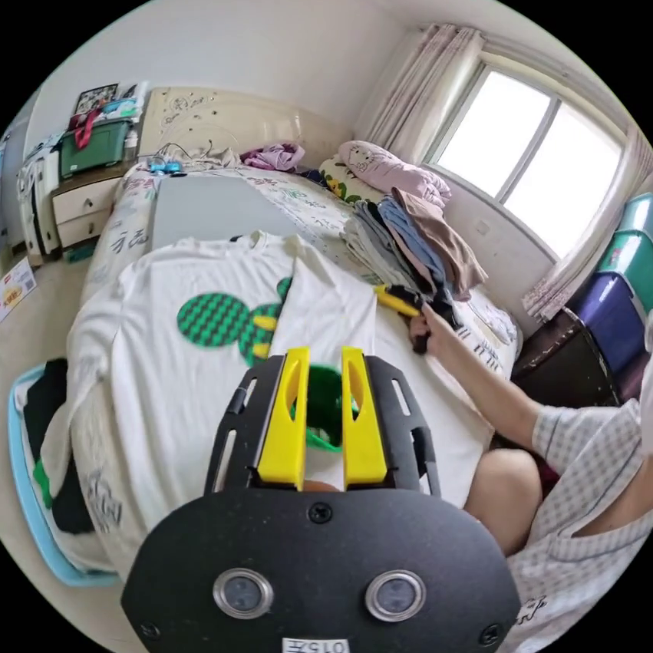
(1) quick check: the surface at 494,208 or the surface at 348,340 closer to cam?
Solution: The surface at 348,340
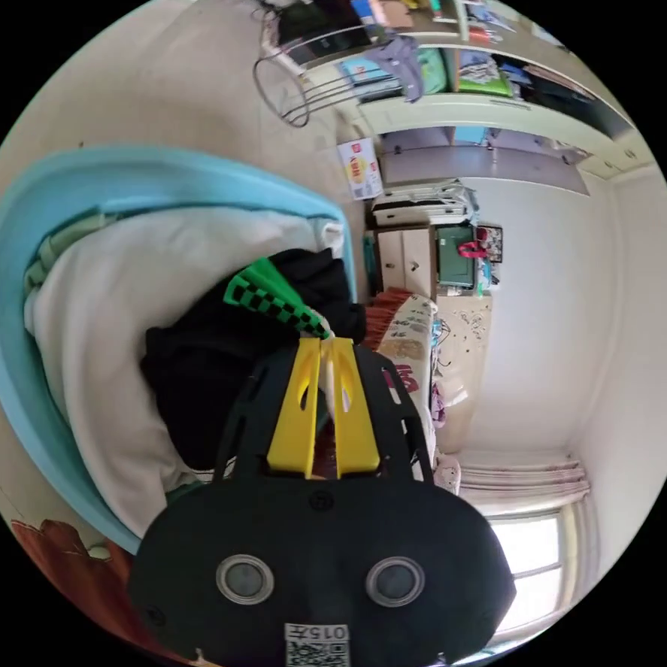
(2) quick check: the surface at 492,413 or the surface at 421,283 closer to cam?
Solution: The surface at 421,283
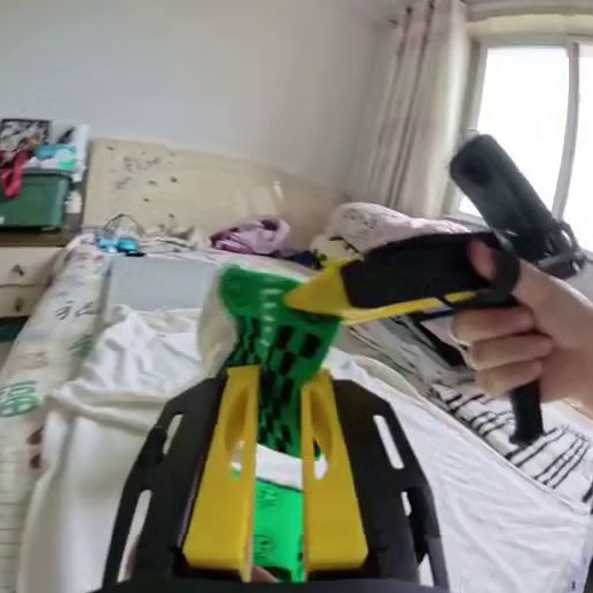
(3) quick check: the surface at 203,224 or the surface at 13,201 closer to cam?
Solution: The surface at 13,201
